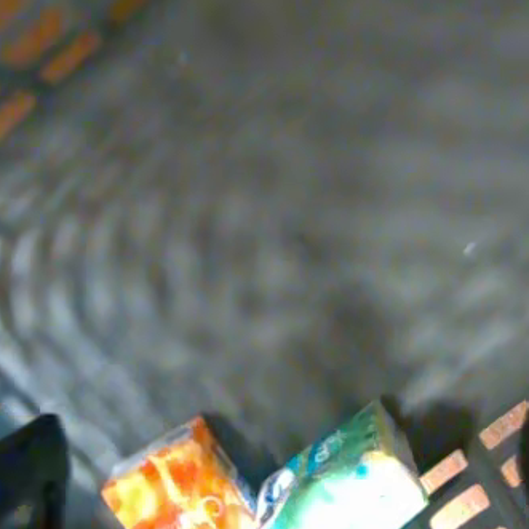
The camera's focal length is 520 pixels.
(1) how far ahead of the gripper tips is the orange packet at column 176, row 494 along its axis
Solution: About 9.1 cm.
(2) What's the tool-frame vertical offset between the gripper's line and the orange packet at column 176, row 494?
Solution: Down: 12.6 cm.
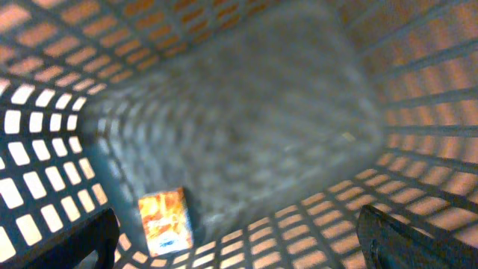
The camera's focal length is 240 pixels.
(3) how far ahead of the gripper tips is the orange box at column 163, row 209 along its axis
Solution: About 15.3 cm.
